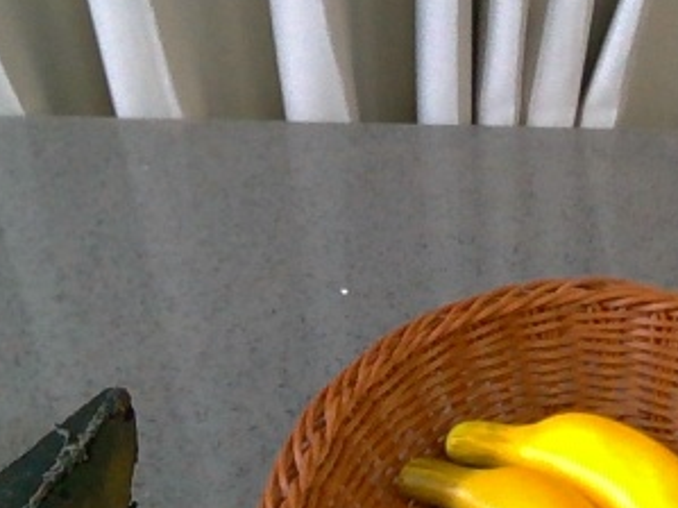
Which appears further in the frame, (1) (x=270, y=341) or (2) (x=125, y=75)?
(2) (x=125, y=75)

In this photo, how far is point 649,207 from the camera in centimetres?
54.7

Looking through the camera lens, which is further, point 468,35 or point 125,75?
point 125,75

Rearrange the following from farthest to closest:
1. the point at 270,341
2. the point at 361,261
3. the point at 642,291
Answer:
the point at 361,261, the point at 270,341, the point at 642,291

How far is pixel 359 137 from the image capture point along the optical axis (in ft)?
2.130

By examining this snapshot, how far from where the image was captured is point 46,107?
0.729 metres

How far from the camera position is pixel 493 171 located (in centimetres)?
59.7

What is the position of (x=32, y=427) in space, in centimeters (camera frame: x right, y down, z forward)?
(-14.1, 8.0, 43.9)

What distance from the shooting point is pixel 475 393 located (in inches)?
14.86

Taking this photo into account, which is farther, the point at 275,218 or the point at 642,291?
the point at 275,218

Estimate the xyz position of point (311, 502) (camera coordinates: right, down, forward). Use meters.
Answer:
(-0.009, 0.084, 0.312)

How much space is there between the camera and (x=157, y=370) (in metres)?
0.464

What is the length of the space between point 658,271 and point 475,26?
22.7 cm

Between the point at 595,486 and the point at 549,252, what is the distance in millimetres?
221

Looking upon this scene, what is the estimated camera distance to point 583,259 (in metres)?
0.509

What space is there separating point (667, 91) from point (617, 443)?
0.375 meters

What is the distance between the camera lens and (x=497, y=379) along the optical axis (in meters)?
0.381

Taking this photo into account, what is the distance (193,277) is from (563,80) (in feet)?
0.933

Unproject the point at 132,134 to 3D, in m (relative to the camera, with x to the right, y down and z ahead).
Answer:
(-0.149, -0.087, 0.675)

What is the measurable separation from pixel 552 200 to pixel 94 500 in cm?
50.2

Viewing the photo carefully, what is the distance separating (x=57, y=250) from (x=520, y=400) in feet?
1.007

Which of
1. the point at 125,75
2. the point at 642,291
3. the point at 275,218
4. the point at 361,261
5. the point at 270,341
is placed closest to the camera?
the point at 642,291

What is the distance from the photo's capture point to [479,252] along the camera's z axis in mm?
523
